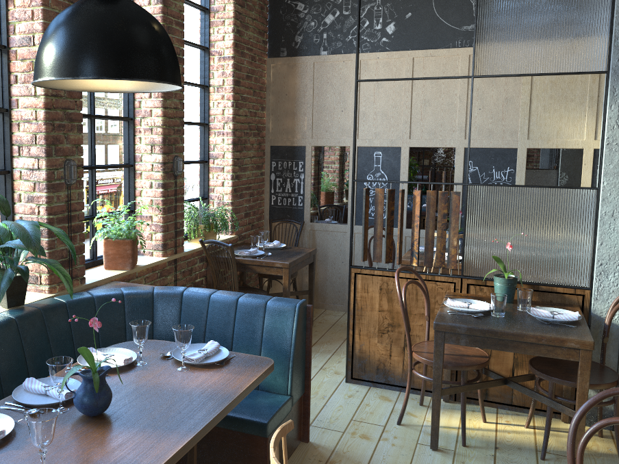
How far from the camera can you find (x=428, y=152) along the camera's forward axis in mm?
5700

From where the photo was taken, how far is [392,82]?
18.7 feet

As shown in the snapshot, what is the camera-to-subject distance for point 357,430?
3.63 metres

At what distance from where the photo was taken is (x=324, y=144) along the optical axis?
19.6ft

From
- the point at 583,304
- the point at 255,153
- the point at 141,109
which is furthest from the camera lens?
the point at 255,153

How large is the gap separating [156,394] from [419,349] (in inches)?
72.8

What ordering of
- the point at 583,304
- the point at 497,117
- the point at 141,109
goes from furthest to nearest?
the point at 497,117 → the point at 141,109 → the point at 583,304

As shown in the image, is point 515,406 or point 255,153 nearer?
point 515,406

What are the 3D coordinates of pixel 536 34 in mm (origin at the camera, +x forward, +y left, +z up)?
(3727, -1333, 1174)

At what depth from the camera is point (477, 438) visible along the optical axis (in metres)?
3.64

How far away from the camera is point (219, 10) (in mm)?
5282

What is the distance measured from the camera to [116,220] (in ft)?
12.7

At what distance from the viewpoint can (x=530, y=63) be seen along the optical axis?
3758 millimetres

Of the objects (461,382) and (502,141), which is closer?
(461,382)

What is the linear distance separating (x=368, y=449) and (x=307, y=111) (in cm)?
352

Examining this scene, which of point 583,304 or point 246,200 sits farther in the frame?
point 246,200

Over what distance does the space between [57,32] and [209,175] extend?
3.69 meters

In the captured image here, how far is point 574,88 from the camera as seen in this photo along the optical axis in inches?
208

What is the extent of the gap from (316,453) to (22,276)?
1.81 metres

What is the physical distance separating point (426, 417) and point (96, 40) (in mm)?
3030

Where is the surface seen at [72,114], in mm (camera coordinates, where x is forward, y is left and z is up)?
(3292, 1351, 670)

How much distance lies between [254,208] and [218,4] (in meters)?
1.96

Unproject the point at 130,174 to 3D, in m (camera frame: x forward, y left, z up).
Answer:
(4.36, 1.33, 0.43)
